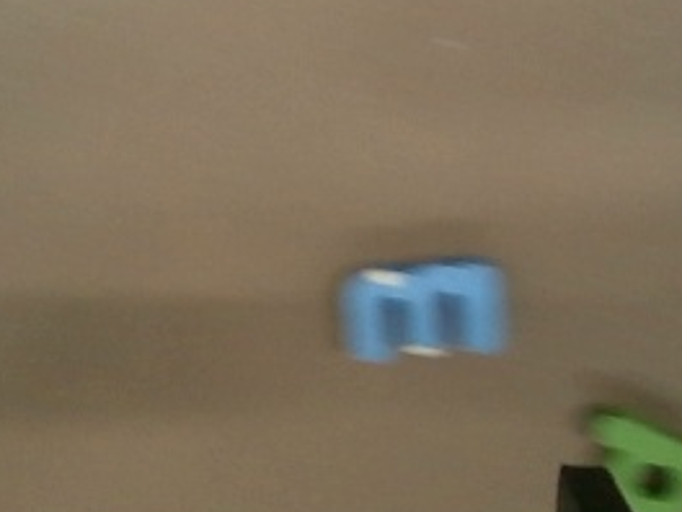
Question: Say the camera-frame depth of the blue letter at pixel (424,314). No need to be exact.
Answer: 0.25m.

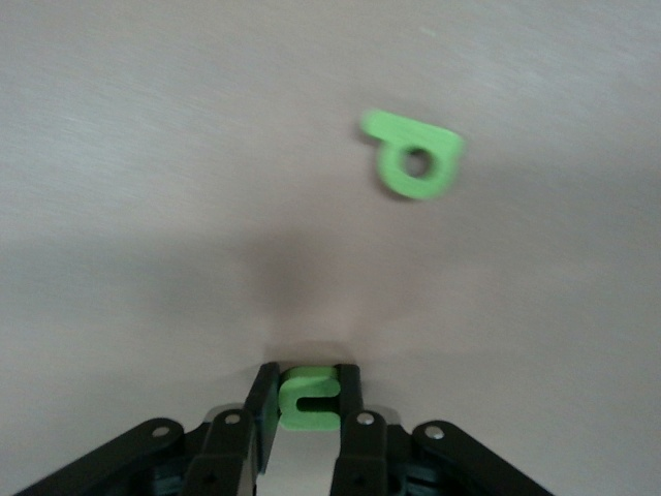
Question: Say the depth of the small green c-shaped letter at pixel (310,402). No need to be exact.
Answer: 0.15m.

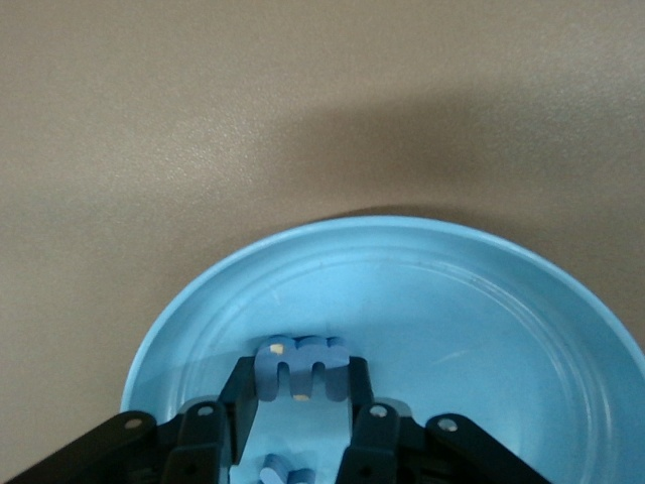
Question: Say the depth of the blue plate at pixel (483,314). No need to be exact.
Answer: 0.15m.

